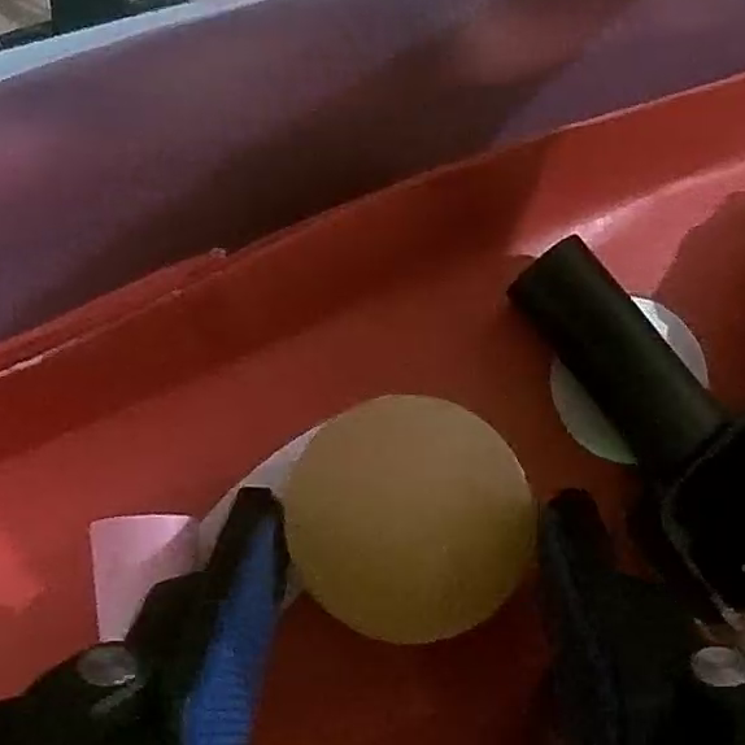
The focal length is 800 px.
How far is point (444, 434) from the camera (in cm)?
11.9
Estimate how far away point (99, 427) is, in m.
0.126
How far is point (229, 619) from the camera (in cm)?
8.9
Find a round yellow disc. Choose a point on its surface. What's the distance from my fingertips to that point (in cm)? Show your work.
Where the fingertips would meet: pixel (407, 518), depth ≈ 13.1 cm
Round yellow disc: pixel (412, 521), depth ≈ 11.2 cm
Forward = object depth − fingertip depth = 11.2 − 13.1 = -1.9 cm
Right of the fingertips ≈ 0.1 cm
Down from the fingertips ≈ -0.5 cm
Total distance = √(forward² + right² + down²) = √((-1.9)² + 0.1² + (-0.5)²) = 2.0 cm
